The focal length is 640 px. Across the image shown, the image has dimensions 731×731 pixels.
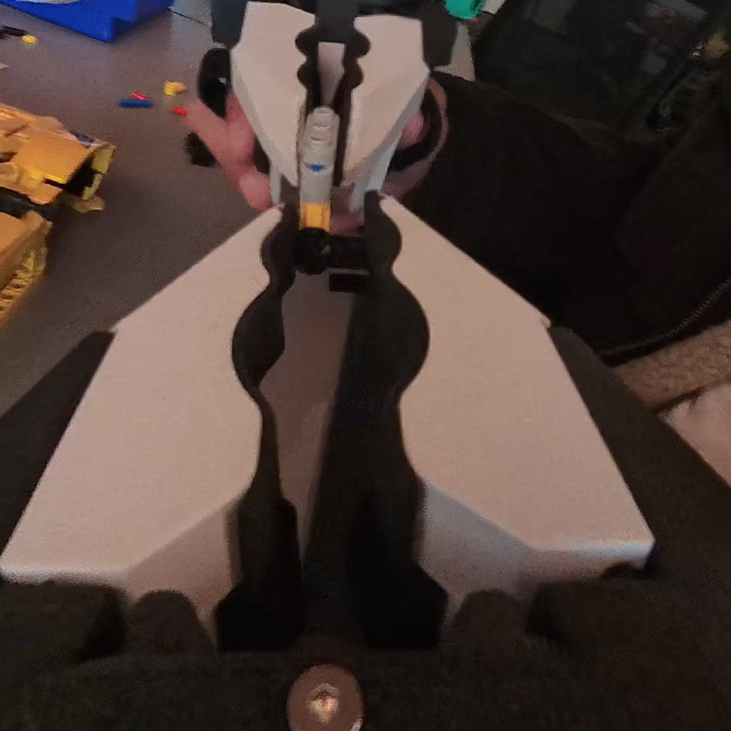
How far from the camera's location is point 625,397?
0.087 metres

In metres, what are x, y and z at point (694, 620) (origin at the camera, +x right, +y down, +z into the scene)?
(0.030, 0.022, 0.065)

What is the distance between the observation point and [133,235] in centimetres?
32.3

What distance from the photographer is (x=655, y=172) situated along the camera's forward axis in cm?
36.5

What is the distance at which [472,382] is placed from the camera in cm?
8.8

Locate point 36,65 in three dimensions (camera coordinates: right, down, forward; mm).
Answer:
(-240, -222, 421)

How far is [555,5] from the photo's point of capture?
4.049 feet

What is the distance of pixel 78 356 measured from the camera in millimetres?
89

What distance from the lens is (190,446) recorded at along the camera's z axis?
3.07 inches

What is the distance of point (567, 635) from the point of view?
66mm

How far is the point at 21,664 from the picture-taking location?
6.0 centimetres

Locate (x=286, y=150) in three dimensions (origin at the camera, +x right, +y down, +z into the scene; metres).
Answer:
(-0.021, -0.058, 0.159)
